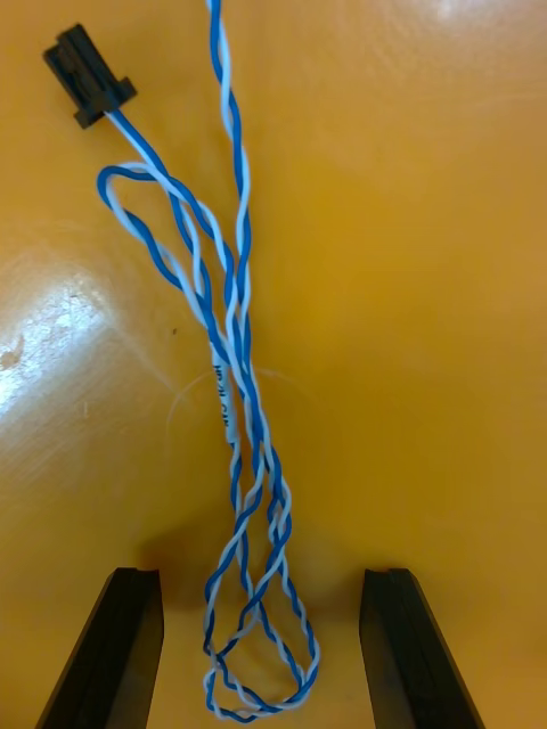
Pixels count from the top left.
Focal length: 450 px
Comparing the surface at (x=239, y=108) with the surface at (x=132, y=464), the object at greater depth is the surface at (x=132, y=464).
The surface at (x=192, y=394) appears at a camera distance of 88 mm.
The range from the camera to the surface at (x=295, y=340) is 83 mm.
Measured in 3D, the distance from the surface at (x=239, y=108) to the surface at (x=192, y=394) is 51 mm.
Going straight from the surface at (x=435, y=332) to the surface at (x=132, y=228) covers 55 mm.
